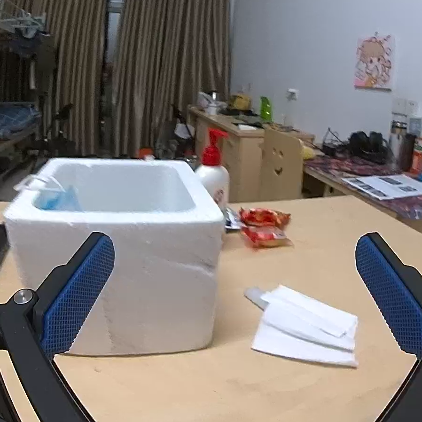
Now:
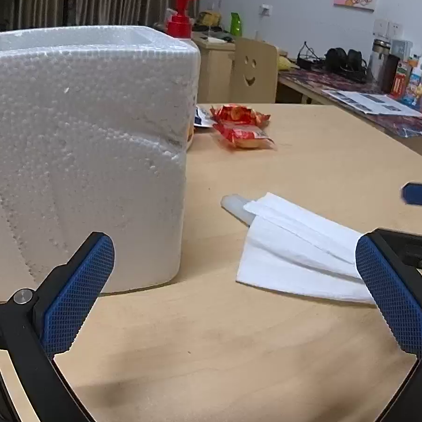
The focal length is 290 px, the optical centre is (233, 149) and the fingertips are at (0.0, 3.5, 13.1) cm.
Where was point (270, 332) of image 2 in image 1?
[271, 381]
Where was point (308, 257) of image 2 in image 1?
[306, 333]
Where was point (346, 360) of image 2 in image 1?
[325, 402]
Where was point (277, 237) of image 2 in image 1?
[284, 319]
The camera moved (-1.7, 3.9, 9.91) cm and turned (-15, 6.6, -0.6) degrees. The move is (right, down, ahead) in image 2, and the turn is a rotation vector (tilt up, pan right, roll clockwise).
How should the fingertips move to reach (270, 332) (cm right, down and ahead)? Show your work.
Same point in image 1: (271, 381)
Lens distortion: too large to triangulate
Estimated depth ≈ 16.4 cm
Right of the camera ≈ 2.4 cm
Down from the camera ≈ 12.2 cm
From the fingertips = (right, down, depth) − fingertips = (2.4, 12.2, 16.4) − (0.0, 3.5, 13.1) = (2.4, 8.7, 3.3) cm
Between the fingers? no
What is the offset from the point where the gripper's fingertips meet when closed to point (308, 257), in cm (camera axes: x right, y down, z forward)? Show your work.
Same point in image 1: (306, 333)
Lens distortion: too large to triangulate
Estimated depth ≈ 22.1 cm
Right of the camera ≈ 6.2 cm
Down from the camera ≈ 8.9 cm
From the fingertips = (right, down, depth) − fingertips = (6.2, 8.9, 22.1) − (0.0, 3.5, 13.1) = (6.2, 5.4, 9.0) cm
Between the fingers? no
